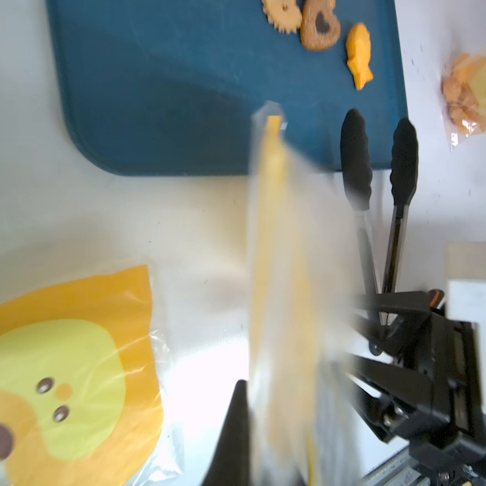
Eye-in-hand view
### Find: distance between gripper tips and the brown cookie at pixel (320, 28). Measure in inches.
around 12.3 inches

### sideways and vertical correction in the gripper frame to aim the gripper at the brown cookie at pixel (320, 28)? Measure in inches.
2.6 inches right, 5.4 inches up

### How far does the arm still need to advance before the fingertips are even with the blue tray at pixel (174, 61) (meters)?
around 0.182 meters

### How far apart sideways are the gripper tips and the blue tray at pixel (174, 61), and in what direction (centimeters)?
6.1 centimeters left

